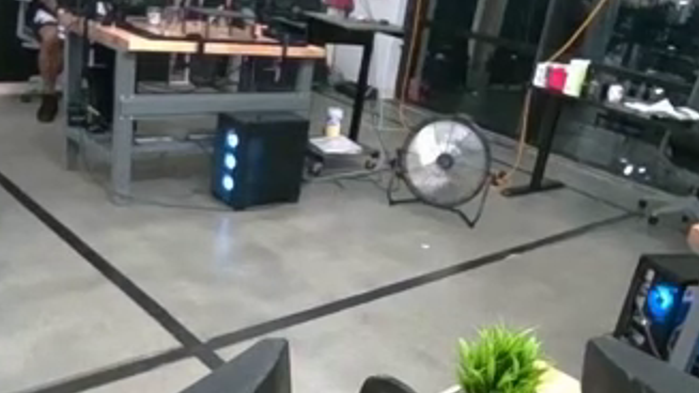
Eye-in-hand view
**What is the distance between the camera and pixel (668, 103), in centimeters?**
414.4cm.

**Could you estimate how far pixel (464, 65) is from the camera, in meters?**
5.367m.

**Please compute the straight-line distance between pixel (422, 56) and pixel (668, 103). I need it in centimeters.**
205.3cm.

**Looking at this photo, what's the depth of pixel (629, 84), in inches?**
168.6in.

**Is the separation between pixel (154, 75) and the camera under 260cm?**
No.

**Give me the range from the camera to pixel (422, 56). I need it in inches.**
220.6in.

